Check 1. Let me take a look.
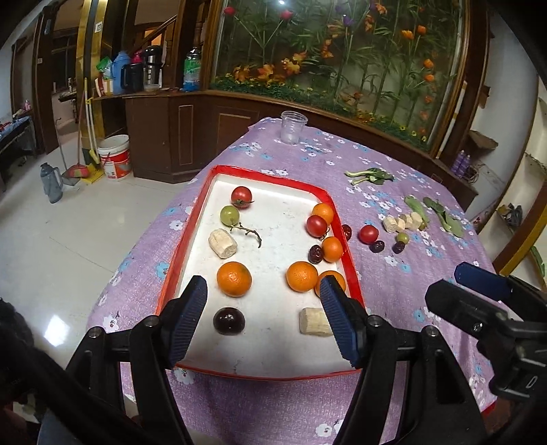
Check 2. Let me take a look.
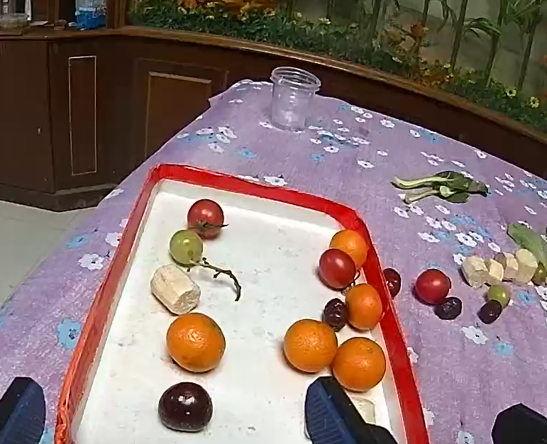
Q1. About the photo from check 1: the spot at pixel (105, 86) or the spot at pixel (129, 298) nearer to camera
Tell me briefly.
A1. The spot at pixel (129, 298), I think.

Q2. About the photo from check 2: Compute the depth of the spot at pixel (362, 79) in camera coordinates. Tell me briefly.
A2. Close to 142.7 cm.

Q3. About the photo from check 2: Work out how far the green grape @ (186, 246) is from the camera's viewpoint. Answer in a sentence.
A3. Its depth is about 32.2 cm.

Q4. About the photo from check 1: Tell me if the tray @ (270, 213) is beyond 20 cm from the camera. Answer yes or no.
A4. Yes

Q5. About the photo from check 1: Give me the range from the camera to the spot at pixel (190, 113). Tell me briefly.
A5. Estimated at 129.5 cm.

